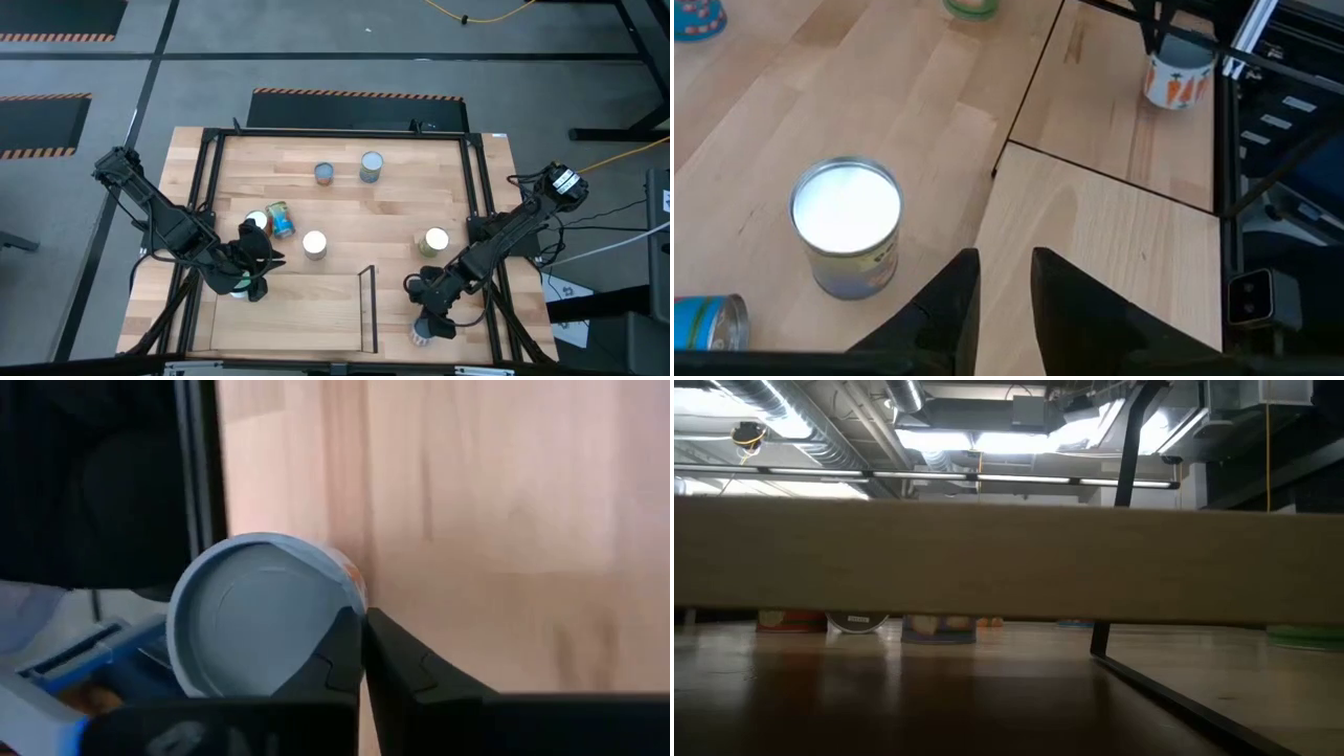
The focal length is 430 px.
To aim at the carrot label at (1181, 77), must I shift up or down in what my camera sees?
=> up
How far to the left or right of where the gripper is pointing is the carrot label at (1181, 77)? Give it in m. Roughly is fine.
=> 0.21 to the right
Give me the range from the camera to the carrot label at (1181, 77). Give it in m. Roughly is fine. Number only.
=> 0.43
